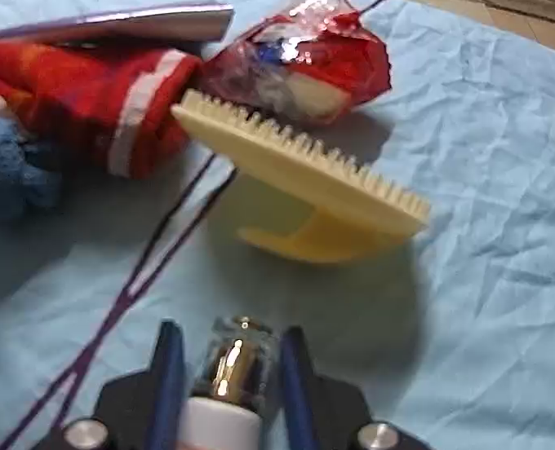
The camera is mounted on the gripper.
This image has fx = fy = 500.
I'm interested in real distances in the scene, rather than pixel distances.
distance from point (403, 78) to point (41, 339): 170 millimetres
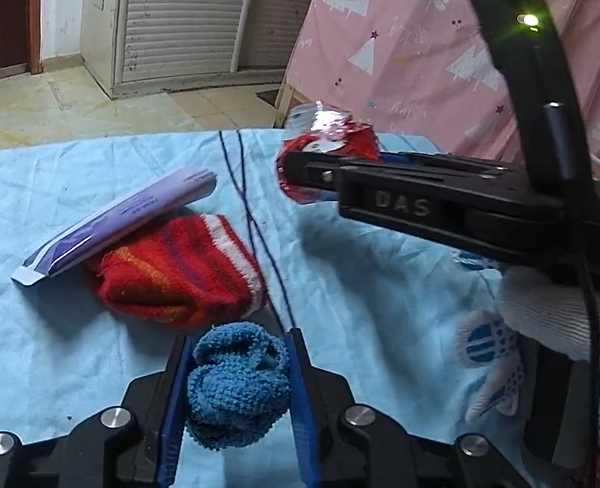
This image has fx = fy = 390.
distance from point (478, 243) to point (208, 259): 113 millimetres
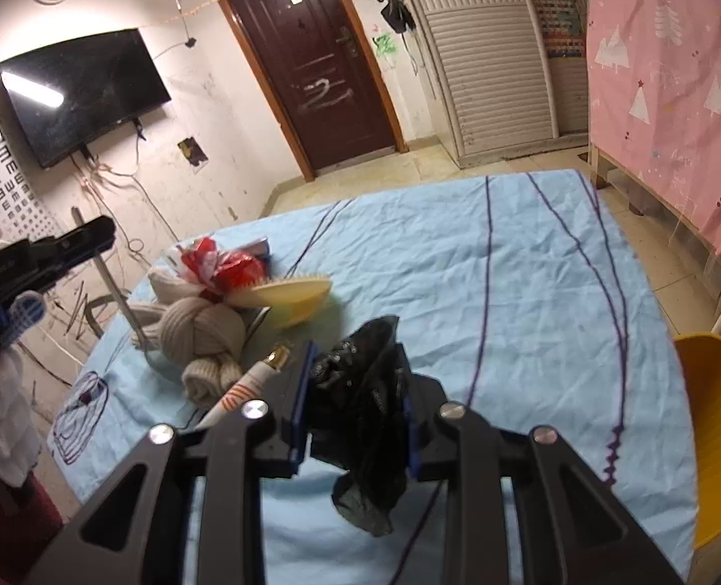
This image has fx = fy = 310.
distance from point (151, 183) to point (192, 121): 671 millimetres
